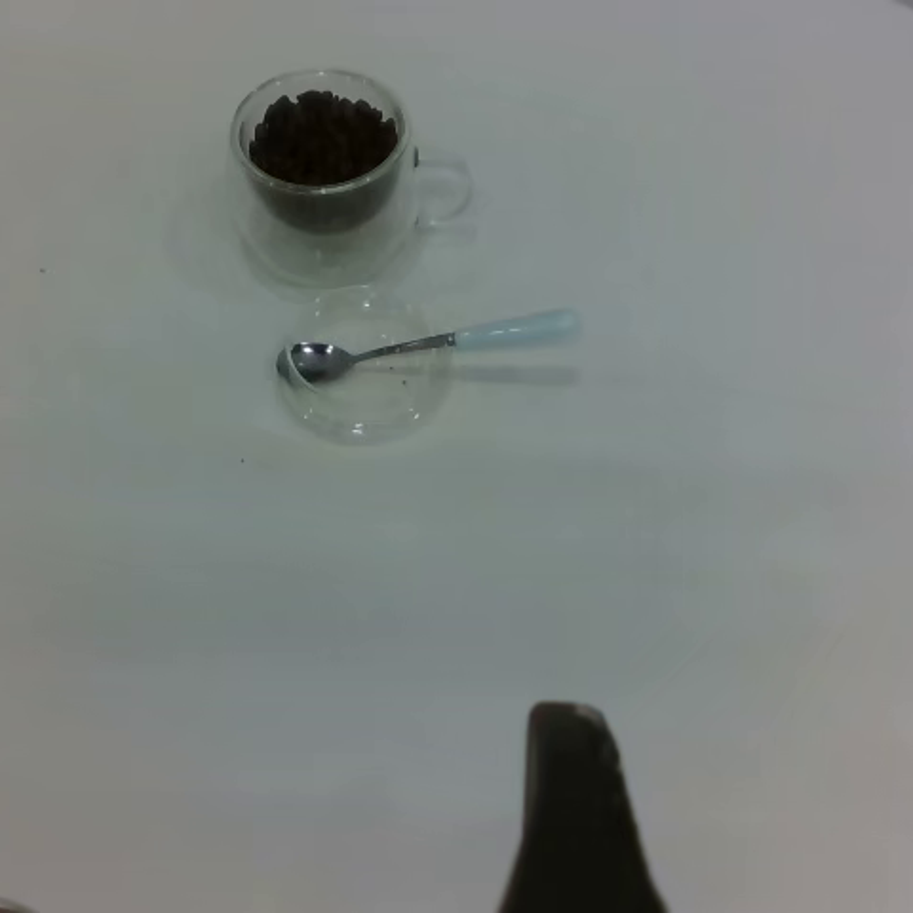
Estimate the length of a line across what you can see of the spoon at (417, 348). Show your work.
Physical span ≈ 15.1 cm
Edges: (276, 367), (574, 329)
Span in pixels = √((574 − 276)² + (367 − 329)²) = 300 px
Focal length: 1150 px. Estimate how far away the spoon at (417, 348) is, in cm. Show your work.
Depth = focal length × physical span / span in pixels = 1150 × 15.1 / 300 = 57.9 cm
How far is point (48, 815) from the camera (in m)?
0.464
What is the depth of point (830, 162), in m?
0.639
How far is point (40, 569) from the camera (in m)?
0.521
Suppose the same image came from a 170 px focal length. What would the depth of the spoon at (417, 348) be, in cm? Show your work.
Depth = focal length × physical span / span in pixels = 170 × 15.1 / 300 = 8.6 cm
